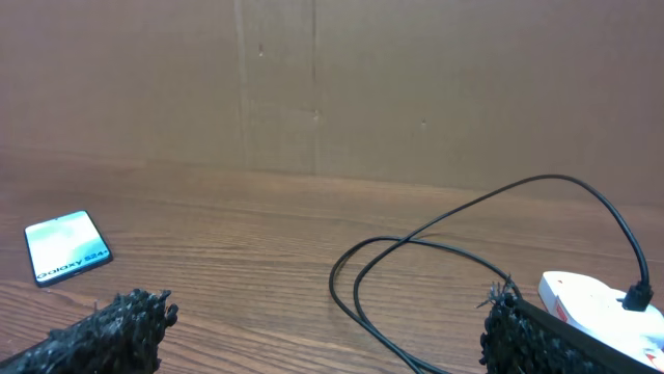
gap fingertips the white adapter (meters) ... 0.297
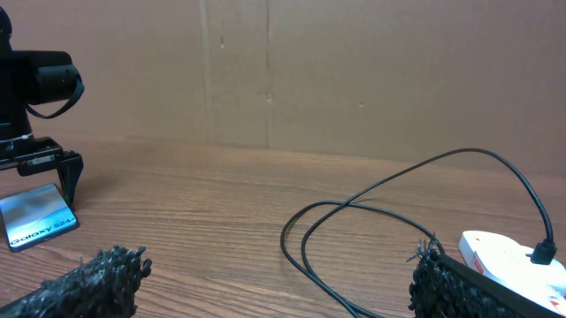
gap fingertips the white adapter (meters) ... 0.297
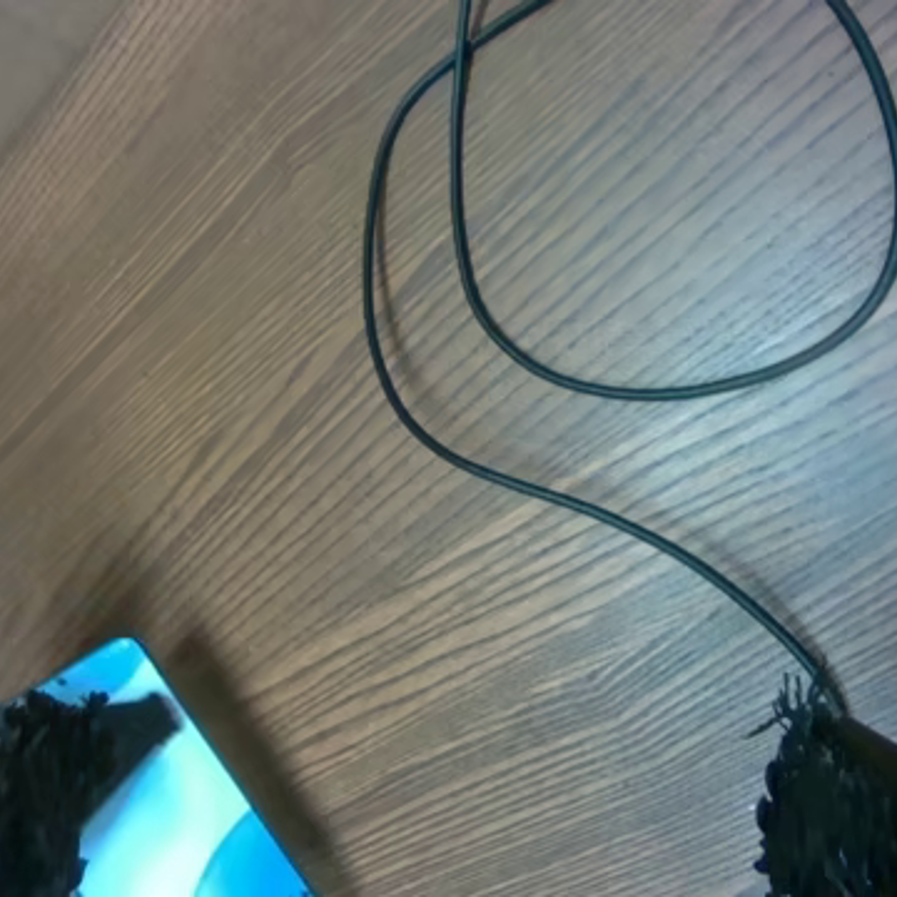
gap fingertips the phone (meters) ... 0.318
